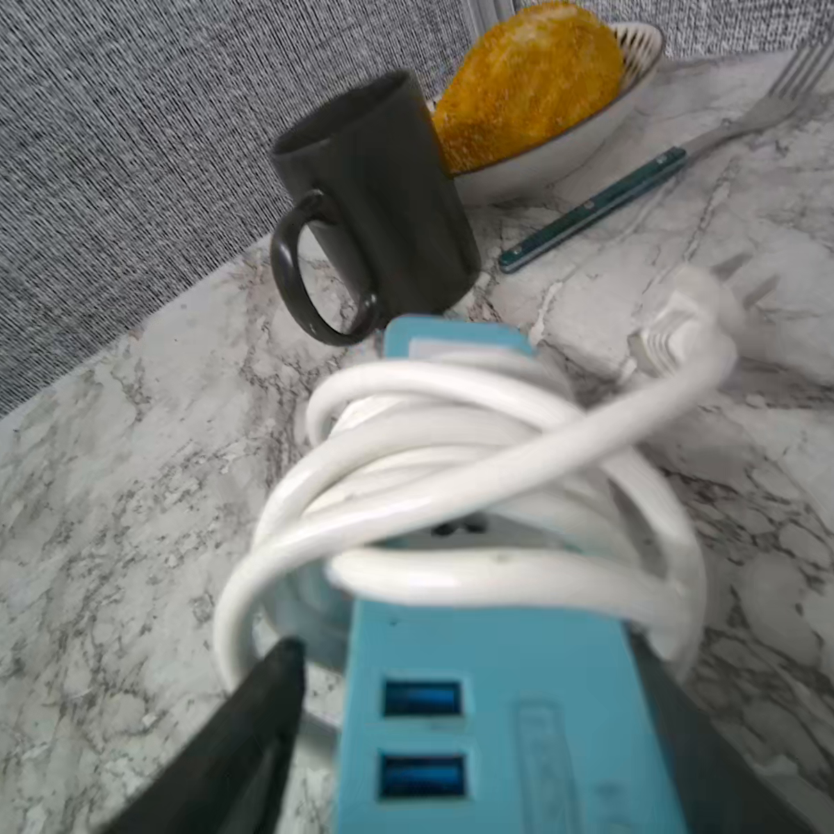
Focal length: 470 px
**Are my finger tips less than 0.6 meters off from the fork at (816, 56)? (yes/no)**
Yes.

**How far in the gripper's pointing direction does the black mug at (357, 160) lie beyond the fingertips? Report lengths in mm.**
About 176 millimeters, forward only.

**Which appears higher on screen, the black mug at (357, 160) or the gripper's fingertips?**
In the photo, the black mug at (357, 160) appears higher than the gripper's fingertips.

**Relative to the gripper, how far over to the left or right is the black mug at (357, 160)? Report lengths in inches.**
Maybe 2.1 inches left.

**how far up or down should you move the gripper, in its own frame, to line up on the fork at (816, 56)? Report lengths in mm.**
The gripper should go 143 millimeters up.

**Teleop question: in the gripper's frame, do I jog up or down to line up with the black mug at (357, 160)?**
You'd move up.

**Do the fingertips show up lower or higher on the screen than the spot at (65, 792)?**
The fingertips are higher in the 2D image.

